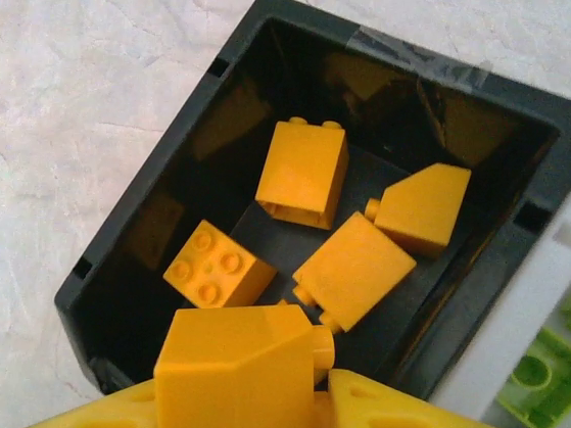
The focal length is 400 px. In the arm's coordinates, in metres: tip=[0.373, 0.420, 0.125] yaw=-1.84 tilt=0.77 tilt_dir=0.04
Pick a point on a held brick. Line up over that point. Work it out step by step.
Held brick: pixel (235, 381)
Going straight down, the gripper lands at: (252, 395)
Offset right in the picture ≈ 0.006 m, ignoring height (the point only appears left of the landing spot because of the viewpoint)
Offset up in the picture ≈ 0.005 m
Picture right, in the arm's axes = (cos(yaw), sin(yaw)) = (cos(-1.84), sin(-1.84)) = (-0.266, -0.964)
Picture up, in the arm's axes = (-sin(yaw), cos(yaw)) = (0.964, -0.266)
Move = offset right × picture right + offset up × picture up = 0.006 × (-0.266, -0.964) + 0.005 × (0.964, -0.266) = (0.003, -0.007) m
Goal = tip + move = (0.373, 0.420) + (0.003, -0.007) = (0.376, 0.413) m
Distance to move = √(0.003² + (-0.007)²) = 0.008 m
Lined up to begin with (within 0.02 m)? 0.008 < 0.02, so yes
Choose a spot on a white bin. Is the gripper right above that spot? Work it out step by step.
White bin: pixel (506, 325)
Going straight down, the gripper lands at: (252, 395)
Offset right in the picture ≈ 0.061 m
Offset up in the picture ≈ 0.016 m
Picture right, in the arm's axes = (cos(yaw), sin(yaw)) = (cos(-1.84), sin(-1.84)) = (-0.266, -0.964)
Picture up, in the arm's axes = (-sin(yaw), cos(yaw)) = (0.964, -0.266)
Move = offset right × picture right + offset up × picture up = 0.061 × (-0.266, -0.964) + 0.016 × (0.964, -0.266) = (-0.001, -0.063) m
Goal = tip + move = (0.373, 0.420) + (-0.001, -0.063) = (0.372, 0.357) m
Distance to move = √((-0.001)² + (-0.063)²) = 0.063 m
Lined up (within 0.02 m)? 0.063 ≥ 0.02, so no
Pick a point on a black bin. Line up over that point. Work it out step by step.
Black bin: pixel (128, 233)
Going straight down, the gripper lands at: (252, 395)
Offset right in the picture ≈ -0.055 m
Offset up in the picture ≈ 0.052 m
Picture right, in the arm's axes = (cos(yaw), sin(yaw)) = (cos(-1.84), sin(-1.84)) = (-0.266, -0.964)
Picture up, in the arm's axes = (-sin(yaw), cos(yaw)) = (0.964, -0.266)
Move = offset right × picture right + offset up × picture up = -0.055 × (-0.266, -0.964) + 0.052 × (0.964, -0.266) = (0.065, 0.039) m
Goal = tip + move = (0.373, 0.420) + (0.065, 0.039) = (0.438, 0.459) m
Distance to move = √(0.065² + 0.039²) = 0.076 m
Lined up to begin with (within 0.02 m)? 0.076 ≥ 0.02, so no
